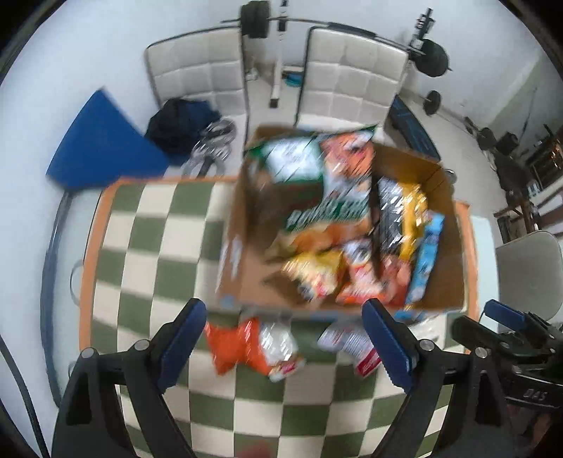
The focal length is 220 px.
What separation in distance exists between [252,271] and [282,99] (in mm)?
1610

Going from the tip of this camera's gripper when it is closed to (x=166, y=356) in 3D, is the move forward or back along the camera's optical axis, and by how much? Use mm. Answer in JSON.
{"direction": "back", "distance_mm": 64}

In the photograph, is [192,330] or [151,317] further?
[151,317]

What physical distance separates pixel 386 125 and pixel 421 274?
1620 millimetres

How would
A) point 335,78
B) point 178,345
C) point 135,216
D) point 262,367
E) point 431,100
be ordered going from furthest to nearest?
point 431,100 > point 335,78 > point 135,216 > point 262,367 > point 178,345

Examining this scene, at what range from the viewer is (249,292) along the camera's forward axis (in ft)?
1.051

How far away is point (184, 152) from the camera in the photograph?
73.4 cm

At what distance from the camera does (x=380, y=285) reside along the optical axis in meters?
0.312

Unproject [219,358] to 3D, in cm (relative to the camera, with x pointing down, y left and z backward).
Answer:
(17.1, 9.1, -26.9)

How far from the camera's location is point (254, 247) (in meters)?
0.341

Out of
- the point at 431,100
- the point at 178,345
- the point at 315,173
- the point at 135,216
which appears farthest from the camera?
the point at 431,100

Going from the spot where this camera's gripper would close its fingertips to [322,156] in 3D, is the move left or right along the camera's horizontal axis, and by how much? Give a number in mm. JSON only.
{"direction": "right", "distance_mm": 45}

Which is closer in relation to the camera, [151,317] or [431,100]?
[151,317]

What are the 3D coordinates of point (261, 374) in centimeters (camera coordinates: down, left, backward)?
(21.1, 3.4, -29.1)

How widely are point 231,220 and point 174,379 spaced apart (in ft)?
0.646

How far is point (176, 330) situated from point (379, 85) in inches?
38.42

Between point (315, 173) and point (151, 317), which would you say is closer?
point (315, 173)

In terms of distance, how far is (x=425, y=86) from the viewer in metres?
1.410

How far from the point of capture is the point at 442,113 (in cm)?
160.7

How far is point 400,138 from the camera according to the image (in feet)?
4.604

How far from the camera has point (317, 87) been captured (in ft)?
2.324

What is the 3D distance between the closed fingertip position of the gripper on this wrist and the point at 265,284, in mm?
199

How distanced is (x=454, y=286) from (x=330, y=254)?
21.0 cm

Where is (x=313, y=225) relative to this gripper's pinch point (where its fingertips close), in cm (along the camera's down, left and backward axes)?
(-5.2, -3.9, -14.3)

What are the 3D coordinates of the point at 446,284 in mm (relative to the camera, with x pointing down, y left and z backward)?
(72, -262, -269)

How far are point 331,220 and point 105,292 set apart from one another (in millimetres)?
434

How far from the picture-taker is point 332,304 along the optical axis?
31.7cm
